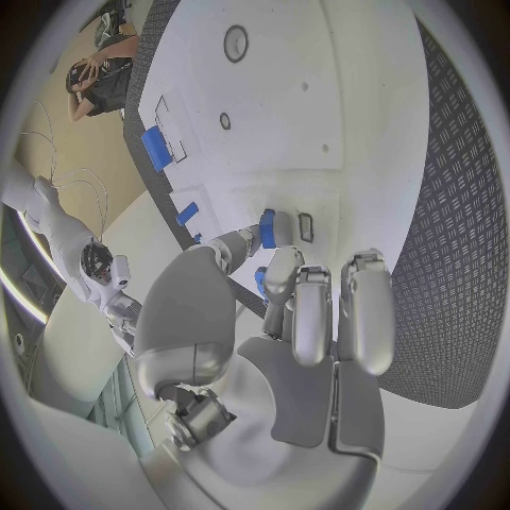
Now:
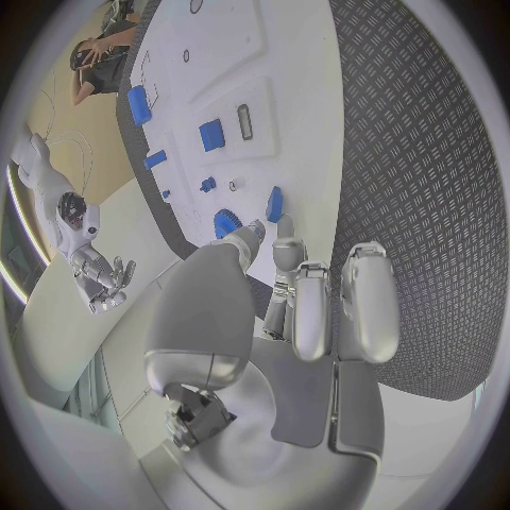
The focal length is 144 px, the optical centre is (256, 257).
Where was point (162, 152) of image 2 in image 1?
[192, 204]
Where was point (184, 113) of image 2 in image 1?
[222, 177]
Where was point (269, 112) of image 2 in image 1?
[336, 230]
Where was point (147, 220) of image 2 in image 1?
[163, 230]
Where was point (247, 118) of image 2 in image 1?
[311, 226]
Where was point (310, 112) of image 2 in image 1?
[375, 240]
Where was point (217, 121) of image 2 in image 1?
[273, 213]
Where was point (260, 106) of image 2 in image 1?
[328, 222]
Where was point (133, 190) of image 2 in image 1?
[147, 202]
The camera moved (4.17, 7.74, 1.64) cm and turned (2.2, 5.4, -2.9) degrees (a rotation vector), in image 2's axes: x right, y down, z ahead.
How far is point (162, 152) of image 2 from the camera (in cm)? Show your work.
Same point in image 1: (192, 204)
Lens distortion: too large to triangulate
Depth by eye: about 18.6 cm
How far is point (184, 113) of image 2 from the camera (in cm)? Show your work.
Same point in image 1: (222, 177)
Lens distortion: too large to triangulate
Depth by eye: about 13.4 cm
